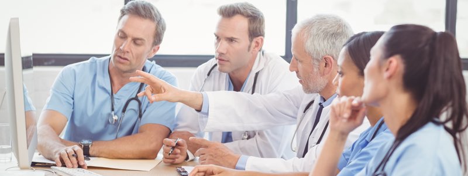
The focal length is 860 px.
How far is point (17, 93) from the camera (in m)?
2.077
